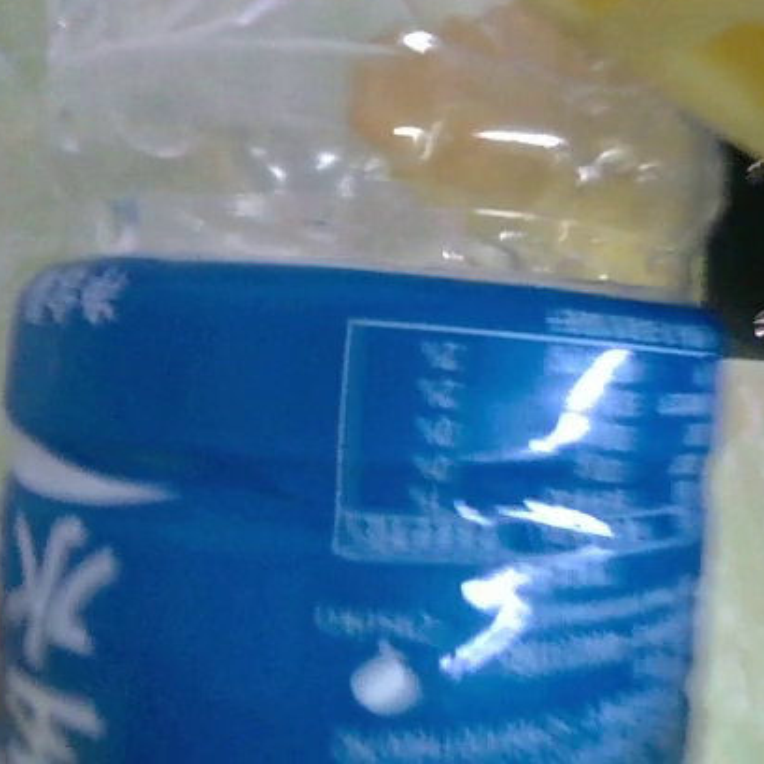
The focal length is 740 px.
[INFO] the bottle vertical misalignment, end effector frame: Up 0.037 m.
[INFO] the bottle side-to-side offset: Left 0.012 m.
